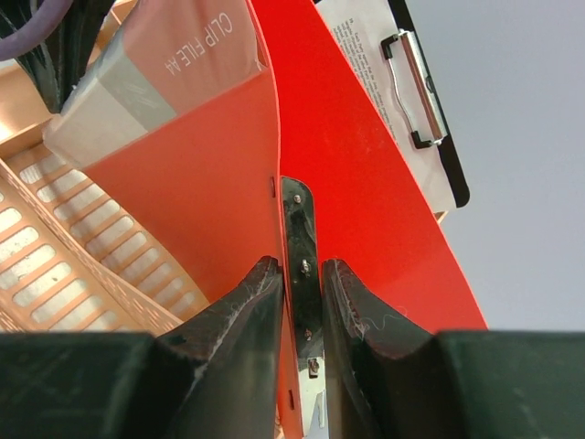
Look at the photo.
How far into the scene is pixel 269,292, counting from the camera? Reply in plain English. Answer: In this image, the depth of pixel 269,292 is roughly 10.6 centimetres.
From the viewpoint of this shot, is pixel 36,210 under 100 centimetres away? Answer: yep
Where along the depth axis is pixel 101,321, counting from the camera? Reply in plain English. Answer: The depth of pixel 101,321 is 44.8 centimetres.
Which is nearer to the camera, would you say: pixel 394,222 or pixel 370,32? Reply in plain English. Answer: Pixel 394,222 and pixel 370,32 differ in depth, and the closer of them is pixel 394,222.
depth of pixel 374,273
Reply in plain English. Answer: In camera coordinates, pixel 374,273 has a depth of 19.1 centimetres.
